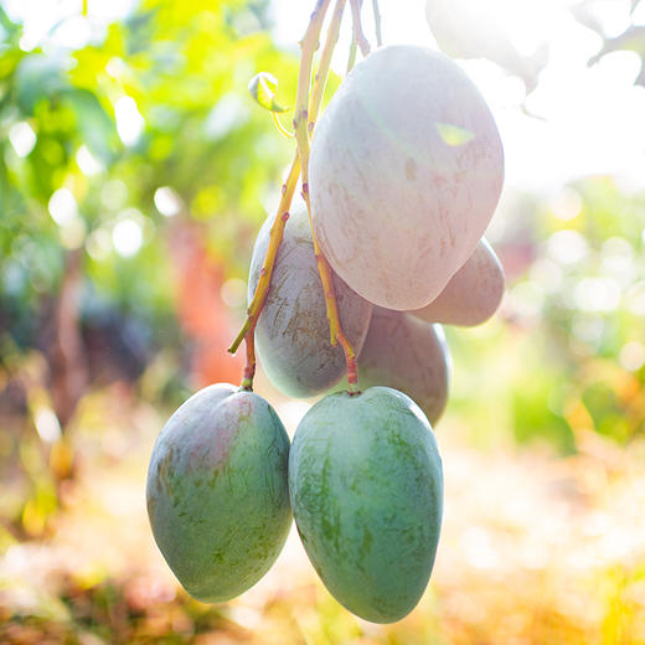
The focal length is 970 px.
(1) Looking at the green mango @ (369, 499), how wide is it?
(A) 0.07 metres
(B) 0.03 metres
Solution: (A)
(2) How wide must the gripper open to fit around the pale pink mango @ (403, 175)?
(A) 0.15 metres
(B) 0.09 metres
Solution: (B)
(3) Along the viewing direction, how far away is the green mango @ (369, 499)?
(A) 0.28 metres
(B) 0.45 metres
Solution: (B)
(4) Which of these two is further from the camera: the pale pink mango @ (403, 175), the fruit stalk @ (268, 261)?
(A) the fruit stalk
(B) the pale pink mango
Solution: (A)
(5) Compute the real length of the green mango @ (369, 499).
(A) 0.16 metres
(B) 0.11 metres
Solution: (B)
